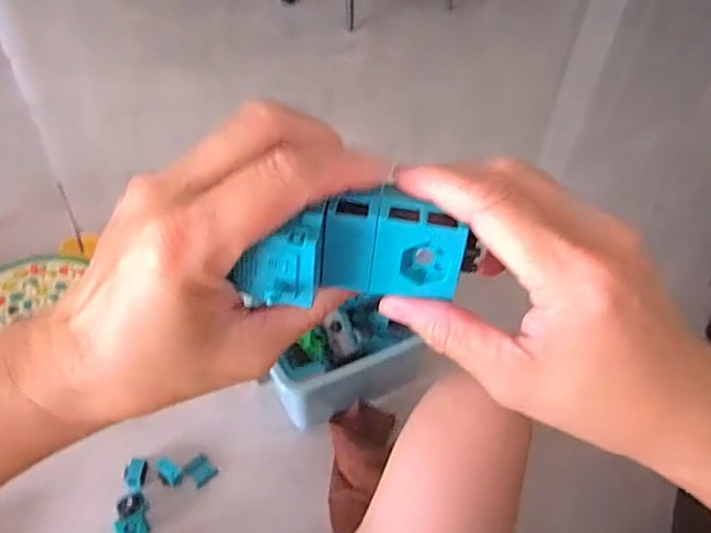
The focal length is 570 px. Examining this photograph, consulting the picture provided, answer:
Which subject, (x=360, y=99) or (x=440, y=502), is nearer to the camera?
(x=440, y=502)

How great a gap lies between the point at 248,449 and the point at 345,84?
1.213 m

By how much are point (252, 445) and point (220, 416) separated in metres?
0.067

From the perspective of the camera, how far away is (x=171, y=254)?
0.558 feet

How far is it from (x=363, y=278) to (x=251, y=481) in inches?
28.03

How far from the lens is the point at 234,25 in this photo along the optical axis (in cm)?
181.2

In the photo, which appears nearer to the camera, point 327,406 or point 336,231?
point 336,231

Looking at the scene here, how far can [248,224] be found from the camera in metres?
0.174

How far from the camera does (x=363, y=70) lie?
1806 millimetres

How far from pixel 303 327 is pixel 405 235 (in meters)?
0.052

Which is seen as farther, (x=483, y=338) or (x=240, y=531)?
(x=240, y=531)

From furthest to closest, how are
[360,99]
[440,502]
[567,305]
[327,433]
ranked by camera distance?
[360,99] → [327,433] → [440,502] → [567,305]

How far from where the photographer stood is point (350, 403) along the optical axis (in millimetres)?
877

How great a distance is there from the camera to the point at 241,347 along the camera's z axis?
0.201 m

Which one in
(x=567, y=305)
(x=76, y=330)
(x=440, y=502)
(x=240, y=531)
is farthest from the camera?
(x=240, y=531)

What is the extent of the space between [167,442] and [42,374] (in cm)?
71.3

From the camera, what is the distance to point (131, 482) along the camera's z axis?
80.6cm

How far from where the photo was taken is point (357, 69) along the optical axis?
1.802m

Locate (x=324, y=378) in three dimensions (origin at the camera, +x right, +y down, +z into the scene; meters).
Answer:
(-0.040, 0.153, 0.799)

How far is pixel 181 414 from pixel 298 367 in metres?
0.187

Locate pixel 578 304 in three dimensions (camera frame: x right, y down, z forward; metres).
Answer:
(0.067, 0.011, 0.169)

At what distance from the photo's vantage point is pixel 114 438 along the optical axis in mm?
828

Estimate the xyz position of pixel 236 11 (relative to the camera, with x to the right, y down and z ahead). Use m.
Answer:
(-0.372, -0.807, 1.805)
